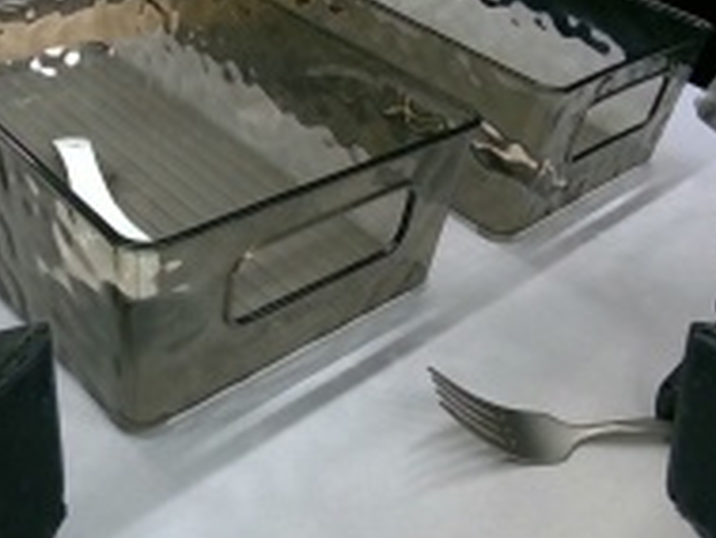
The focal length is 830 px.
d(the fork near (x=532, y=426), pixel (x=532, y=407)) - 1.8 centimeters.
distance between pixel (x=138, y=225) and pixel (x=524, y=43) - 27.8 centimeters.
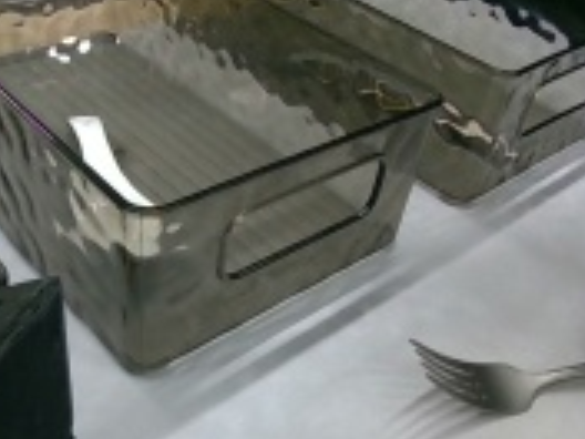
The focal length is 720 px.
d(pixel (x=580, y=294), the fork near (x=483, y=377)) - 8.8 centimeters.
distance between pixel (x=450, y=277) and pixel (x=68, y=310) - 16.9 centimeters.
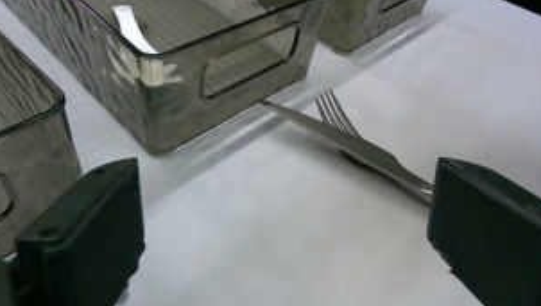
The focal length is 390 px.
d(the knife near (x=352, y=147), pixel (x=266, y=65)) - 11.0 centimeters.
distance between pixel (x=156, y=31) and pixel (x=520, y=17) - 41.1 centimeters.
